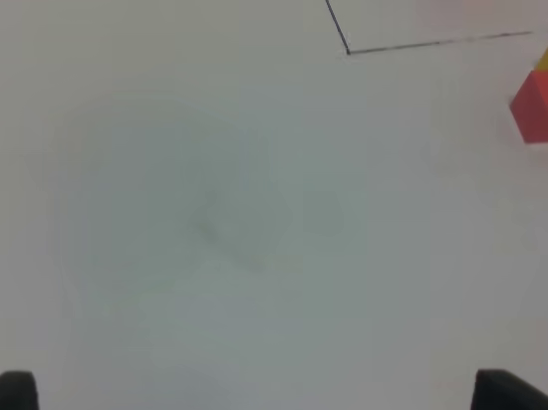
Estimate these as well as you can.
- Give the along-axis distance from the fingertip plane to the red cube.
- ~37.3 centimeters
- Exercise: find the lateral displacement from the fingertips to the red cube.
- right 22.3 centimeters
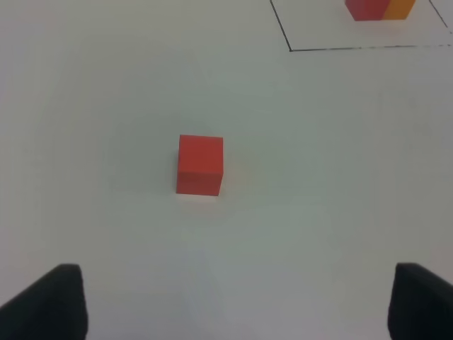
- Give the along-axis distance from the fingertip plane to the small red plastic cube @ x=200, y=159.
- ~24.7 centimeters
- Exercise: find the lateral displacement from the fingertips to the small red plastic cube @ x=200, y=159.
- left 2.8 centimeters
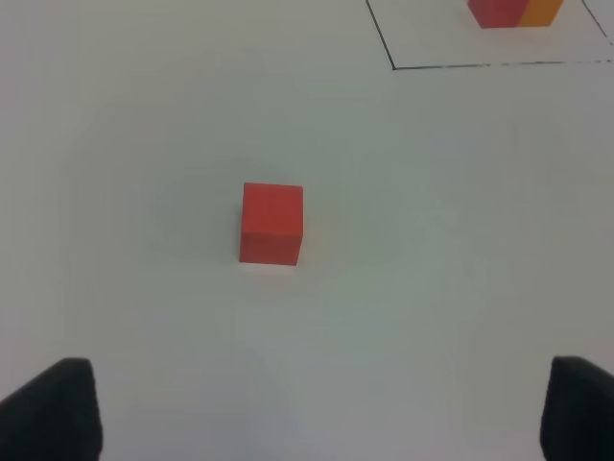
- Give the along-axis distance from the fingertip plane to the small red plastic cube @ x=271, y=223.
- ~24.3 centimeters
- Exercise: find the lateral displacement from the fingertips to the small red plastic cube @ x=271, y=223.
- left 2.8 centimeters
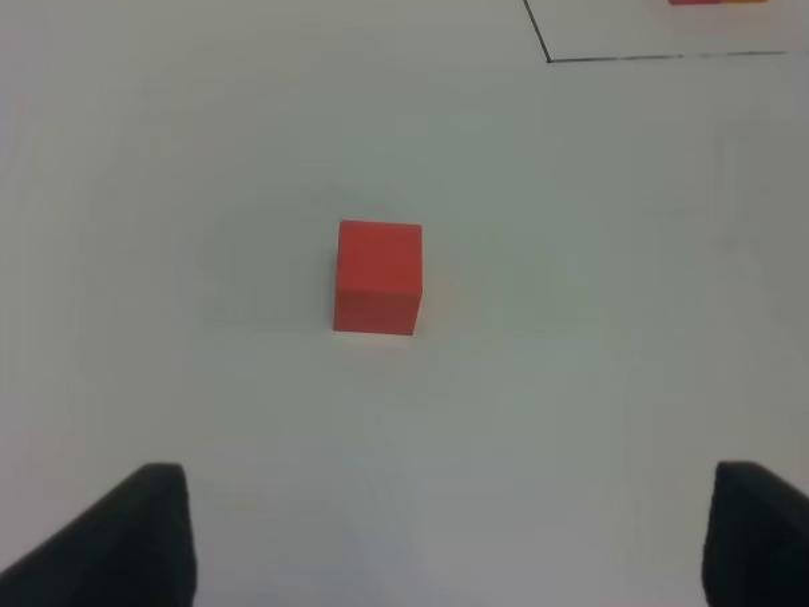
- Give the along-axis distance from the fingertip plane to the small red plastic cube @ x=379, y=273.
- ~24.4 centimeters
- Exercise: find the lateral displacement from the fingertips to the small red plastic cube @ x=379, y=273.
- left 2.8 centimeters
